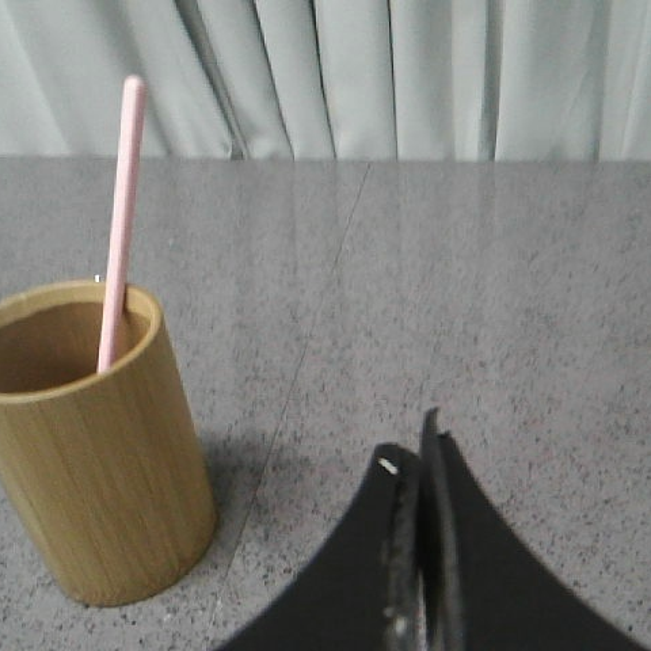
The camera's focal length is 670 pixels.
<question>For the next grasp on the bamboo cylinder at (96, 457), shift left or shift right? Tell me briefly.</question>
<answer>Easy: left.</answer>
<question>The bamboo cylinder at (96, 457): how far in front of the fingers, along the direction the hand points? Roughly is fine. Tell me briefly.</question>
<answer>Looks like 5 inches.</answer>
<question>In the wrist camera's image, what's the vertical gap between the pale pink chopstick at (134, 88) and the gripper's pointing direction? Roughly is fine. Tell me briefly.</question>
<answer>You need 2 inches up.</answer>
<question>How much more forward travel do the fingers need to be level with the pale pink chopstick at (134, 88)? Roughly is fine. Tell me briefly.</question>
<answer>About 8 inches along the axis.</answer>
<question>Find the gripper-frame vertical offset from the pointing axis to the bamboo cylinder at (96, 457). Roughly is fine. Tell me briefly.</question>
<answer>You'd move 3 inches down.</answer>
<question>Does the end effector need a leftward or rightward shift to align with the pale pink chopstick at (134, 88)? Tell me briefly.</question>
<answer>From what I can see, left.</answer>
